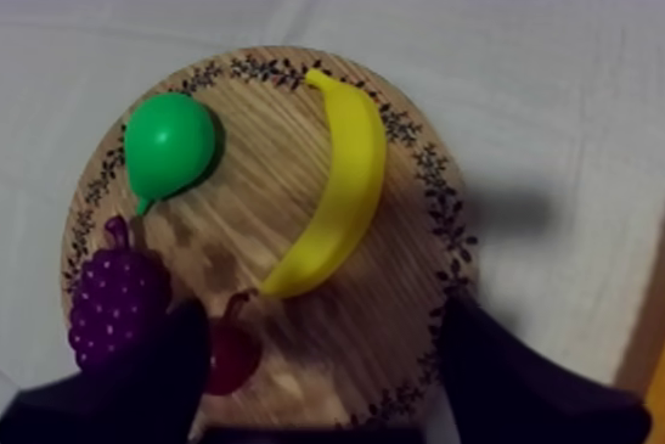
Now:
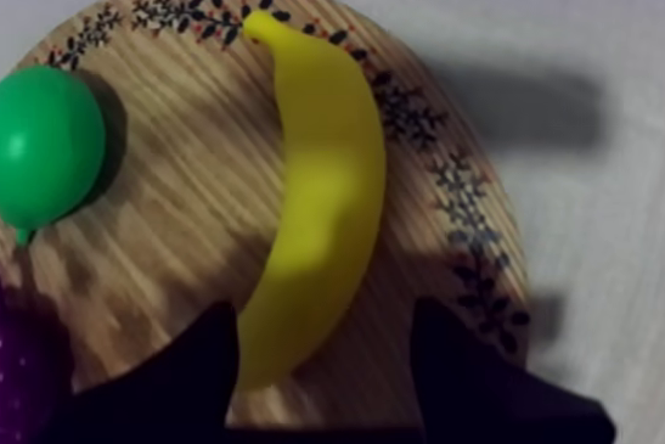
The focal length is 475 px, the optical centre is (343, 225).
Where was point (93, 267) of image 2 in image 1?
[195, 227]
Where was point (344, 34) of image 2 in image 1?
[363, 83]
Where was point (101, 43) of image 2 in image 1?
[208, 85]
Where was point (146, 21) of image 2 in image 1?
[240, 73]
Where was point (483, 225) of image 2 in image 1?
[445, 186]
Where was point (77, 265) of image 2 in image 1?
[182, 227]
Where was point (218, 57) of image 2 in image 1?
[287, 97]
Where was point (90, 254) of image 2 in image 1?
[193, 219]
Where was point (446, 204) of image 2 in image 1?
[423, 175]
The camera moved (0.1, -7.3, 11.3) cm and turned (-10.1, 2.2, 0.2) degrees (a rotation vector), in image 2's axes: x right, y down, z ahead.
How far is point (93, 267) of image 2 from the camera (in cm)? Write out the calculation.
Match in image 1: (195, 227)
Lens distortion: too large to triangulate
Estimated depth ≈ 19.8 cm
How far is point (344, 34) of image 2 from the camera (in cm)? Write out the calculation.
Match in image 1: (363, 83)
Lens distortion: too large to triangulate
Estimated depth ≈ 16.9 cm
